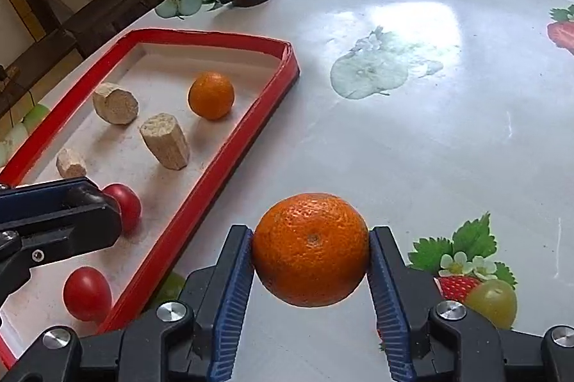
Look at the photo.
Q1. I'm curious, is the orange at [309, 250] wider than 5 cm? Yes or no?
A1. no

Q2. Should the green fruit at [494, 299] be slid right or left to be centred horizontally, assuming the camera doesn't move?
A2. left

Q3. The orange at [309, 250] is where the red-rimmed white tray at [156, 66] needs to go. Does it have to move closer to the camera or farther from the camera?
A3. closer

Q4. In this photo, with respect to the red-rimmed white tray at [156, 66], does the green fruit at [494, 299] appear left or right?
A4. right

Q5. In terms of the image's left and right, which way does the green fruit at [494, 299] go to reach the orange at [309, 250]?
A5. left

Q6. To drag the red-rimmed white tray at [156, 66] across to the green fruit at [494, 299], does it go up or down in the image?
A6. down

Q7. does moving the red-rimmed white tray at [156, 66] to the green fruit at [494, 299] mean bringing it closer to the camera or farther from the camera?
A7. closer

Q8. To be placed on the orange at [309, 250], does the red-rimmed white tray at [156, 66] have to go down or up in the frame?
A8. down

